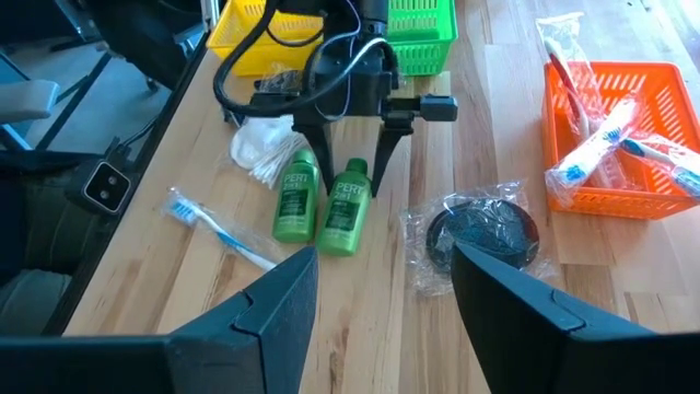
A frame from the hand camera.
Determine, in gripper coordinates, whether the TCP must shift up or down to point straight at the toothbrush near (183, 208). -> Down
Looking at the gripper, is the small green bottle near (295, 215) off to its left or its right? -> Left
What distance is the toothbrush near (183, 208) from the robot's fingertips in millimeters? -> 321 millimetres
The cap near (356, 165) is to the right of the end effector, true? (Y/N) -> N
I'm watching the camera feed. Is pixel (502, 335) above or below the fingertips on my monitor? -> Below
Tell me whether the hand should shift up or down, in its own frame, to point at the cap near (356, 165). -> Down
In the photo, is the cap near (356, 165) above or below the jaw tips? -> Above
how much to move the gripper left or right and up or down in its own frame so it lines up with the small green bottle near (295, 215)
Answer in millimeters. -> Left: 68 millimetres, down: 78 millimetres
